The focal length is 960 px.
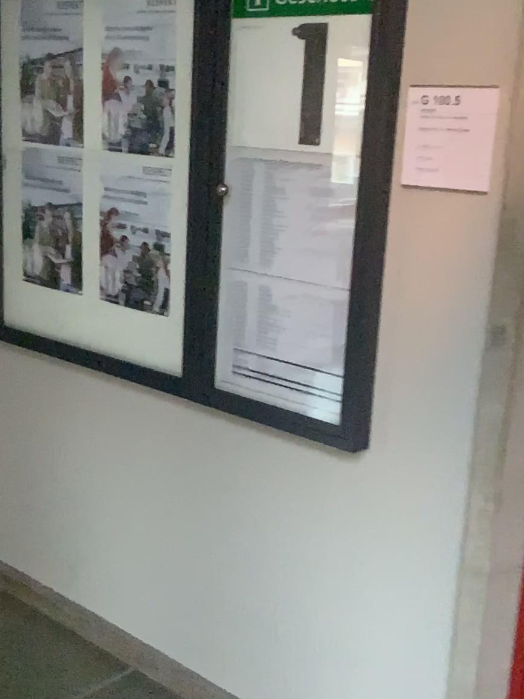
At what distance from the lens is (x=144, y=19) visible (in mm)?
2549

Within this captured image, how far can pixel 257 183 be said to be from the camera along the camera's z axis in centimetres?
237

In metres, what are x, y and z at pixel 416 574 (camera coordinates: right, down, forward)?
(0.35, 0.52, 2.22)

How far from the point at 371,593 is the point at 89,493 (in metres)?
1.06

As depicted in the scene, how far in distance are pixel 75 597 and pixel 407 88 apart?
76.6 inches

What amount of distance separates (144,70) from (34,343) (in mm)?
967

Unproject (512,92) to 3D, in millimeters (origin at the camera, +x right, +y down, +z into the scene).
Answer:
(494, -506, 1883)

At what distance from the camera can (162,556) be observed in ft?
9.23

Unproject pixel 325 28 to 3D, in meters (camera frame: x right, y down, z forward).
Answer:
(0.14, -0.73, 2.16)

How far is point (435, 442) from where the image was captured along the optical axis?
2.13 metres

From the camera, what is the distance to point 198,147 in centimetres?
248

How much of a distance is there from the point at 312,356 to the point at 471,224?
0.53 meters

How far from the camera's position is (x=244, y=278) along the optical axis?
8.01 ft

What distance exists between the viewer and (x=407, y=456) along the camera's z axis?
218cm

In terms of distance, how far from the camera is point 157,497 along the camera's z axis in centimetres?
279

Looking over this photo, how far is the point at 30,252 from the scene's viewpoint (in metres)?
3.03
